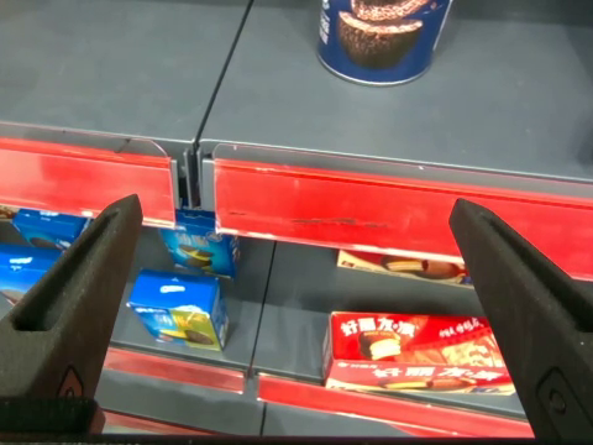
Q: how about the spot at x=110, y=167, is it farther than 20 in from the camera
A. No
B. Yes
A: A. No
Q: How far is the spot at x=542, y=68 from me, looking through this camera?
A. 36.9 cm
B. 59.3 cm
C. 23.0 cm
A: C. 23.0 cm
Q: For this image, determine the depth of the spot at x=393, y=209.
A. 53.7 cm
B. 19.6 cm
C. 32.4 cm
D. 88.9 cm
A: B. 19.6 cm
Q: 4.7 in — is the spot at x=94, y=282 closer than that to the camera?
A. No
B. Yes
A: B. Yes
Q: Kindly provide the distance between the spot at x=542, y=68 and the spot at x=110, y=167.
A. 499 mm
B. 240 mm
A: B. 240 mm
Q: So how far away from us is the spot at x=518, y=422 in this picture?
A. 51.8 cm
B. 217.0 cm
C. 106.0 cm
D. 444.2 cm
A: A. 51.8 cm
